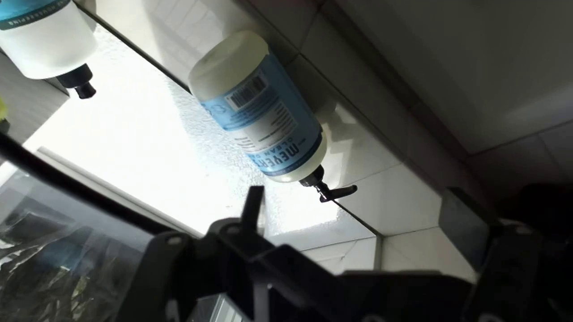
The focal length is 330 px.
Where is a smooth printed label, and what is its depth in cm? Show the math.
Location: (261, 112)
Opposite edges: (236, 144), (301, 98)
Apparent span = sqrt((301 - 236)^2 + (144 - 98)^2) = 80 px
Actual span: about 6.2 cm
Distance from the camera = focal length * actual span / apparent span = 330 * 6.2 / 80 = 25.6 cm
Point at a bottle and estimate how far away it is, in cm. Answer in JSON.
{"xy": [241, 86], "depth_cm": 22.0}
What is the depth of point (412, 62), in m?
0.341
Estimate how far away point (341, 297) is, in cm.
7.5
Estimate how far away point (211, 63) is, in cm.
22.7
